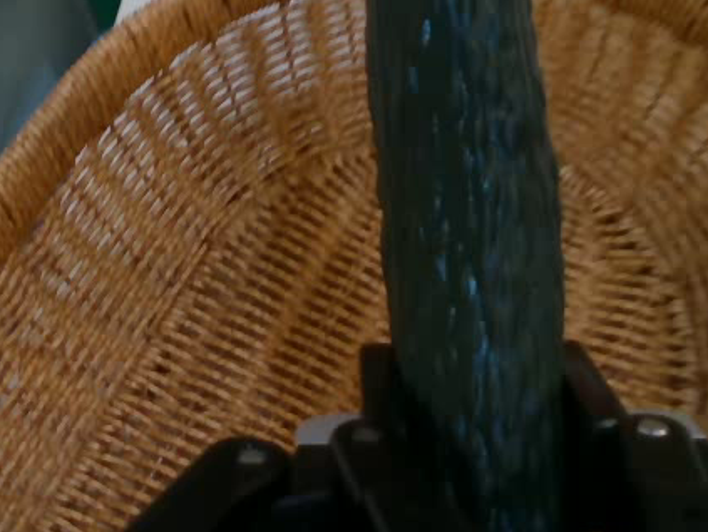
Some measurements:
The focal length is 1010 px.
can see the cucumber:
Y.
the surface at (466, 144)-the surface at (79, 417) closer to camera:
The surface at (466, 144).
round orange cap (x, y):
Round orange cap not found.
